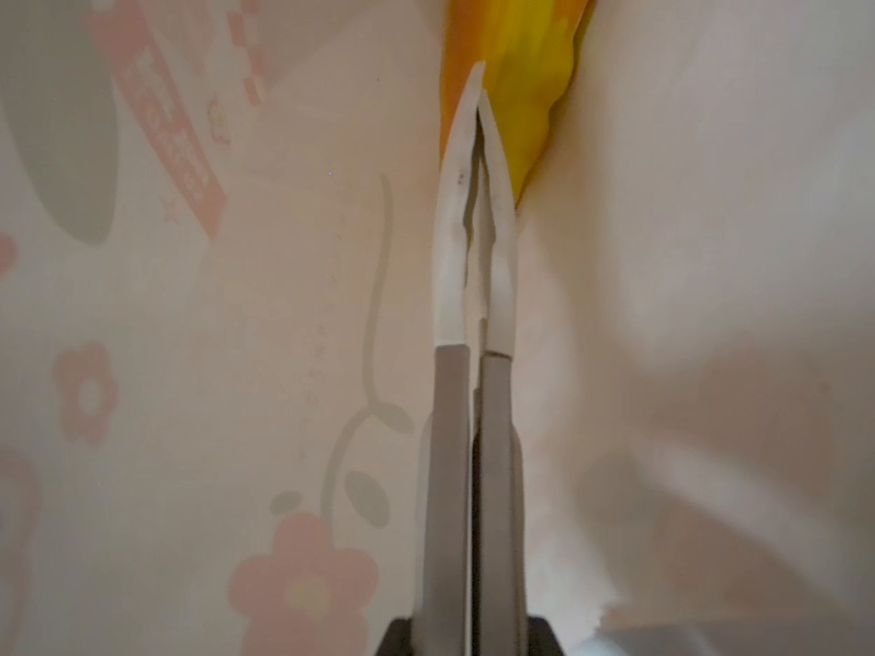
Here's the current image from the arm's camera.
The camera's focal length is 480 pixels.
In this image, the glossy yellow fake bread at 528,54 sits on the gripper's right.
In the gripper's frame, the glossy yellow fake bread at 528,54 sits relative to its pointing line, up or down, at 4.2 inches up.
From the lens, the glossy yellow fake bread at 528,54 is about 6.2 inches away.
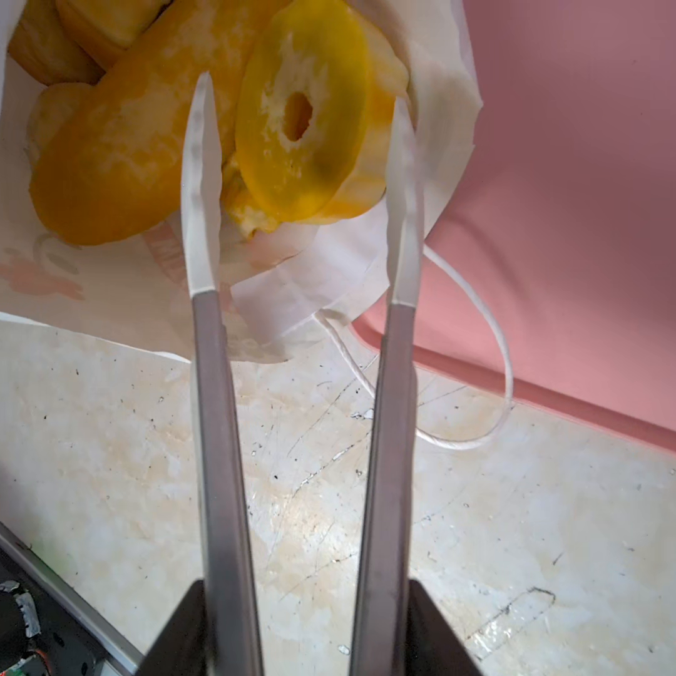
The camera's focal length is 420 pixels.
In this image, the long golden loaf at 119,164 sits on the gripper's left.
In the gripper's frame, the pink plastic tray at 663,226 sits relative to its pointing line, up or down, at 2.1 inches up.
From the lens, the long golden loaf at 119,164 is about 6.2 inches away.
